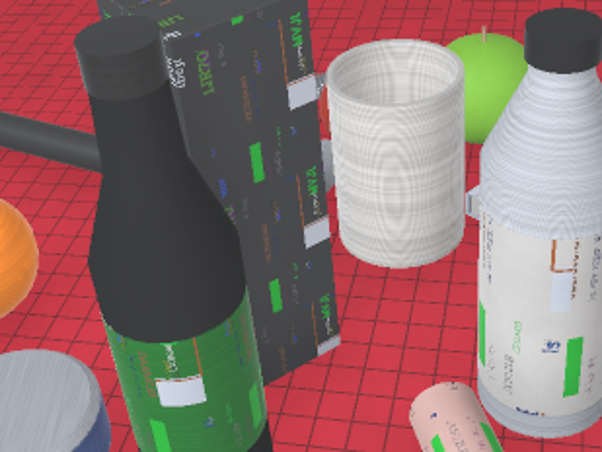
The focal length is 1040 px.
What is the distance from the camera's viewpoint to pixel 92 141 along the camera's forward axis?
0.69m

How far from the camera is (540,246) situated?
0.42 m

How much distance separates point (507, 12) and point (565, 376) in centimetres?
45.2

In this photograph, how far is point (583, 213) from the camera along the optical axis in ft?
1.35

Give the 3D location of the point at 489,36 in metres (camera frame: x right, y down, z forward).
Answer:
(0.123, -0.123, 0.671)

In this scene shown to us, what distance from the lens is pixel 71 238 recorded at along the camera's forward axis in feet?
2.14

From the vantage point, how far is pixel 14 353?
20.49 inches

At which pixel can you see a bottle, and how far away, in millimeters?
(552, 234), 419 millimeters

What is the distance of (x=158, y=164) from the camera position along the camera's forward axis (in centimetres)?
36.9

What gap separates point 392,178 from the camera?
563mm

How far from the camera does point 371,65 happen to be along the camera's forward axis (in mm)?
599

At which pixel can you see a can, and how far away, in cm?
(16, 435), 47.6 cm

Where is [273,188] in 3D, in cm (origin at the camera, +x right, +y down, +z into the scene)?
(-1.2, -1.7, 47.3)
